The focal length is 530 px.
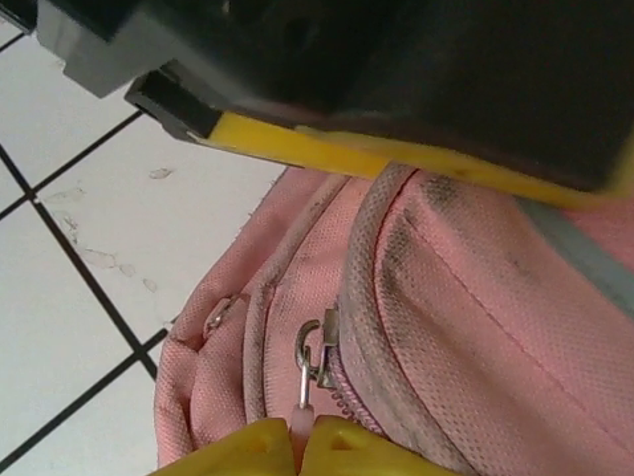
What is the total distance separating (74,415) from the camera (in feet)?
0.612

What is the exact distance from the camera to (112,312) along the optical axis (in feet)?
0.668

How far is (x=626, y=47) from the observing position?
0.212 feet

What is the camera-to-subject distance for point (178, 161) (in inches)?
9.17

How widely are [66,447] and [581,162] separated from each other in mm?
189

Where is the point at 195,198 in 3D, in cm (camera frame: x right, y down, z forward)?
(-5.2, -1.7, 22.3)

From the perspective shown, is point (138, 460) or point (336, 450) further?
point (138, 460)

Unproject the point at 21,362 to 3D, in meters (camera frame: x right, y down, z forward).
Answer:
(-0.117, 0.049, 0.198)

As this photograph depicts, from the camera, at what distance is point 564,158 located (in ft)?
0.212

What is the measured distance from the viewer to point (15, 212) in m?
0.230

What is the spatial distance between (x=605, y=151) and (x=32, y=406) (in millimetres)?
203

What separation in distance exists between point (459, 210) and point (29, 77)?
0.848ft

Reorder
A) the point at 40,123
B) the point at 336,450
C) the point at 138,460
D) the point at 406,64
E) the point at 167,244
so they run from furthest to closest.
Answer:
the point at 40,123 → the point at 167,244 → the point at 138,460 → the point at 336,450 → the point at 406,64

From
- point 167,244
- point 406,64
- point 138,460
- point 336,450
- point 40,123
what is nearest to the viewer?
point 406,64

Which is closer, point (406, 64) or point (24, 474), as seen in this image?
point (406, 64)

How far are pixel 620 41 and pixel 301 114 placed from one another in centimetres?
3.9

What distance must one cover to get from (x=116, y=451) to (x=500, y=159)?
172mm

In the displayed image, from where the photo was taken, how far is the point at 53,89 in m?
0.262

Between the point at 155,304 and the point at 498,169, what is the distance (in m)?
0.166

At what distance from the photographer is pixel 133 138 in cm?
24.2

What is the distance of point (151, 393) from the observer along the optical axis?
188 millimetres

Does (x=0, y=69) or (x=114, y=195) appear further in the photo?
(x=0, y=69)

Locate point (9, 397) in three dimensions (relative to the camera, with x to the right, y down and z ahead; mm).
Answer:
(-119, 61, 192)
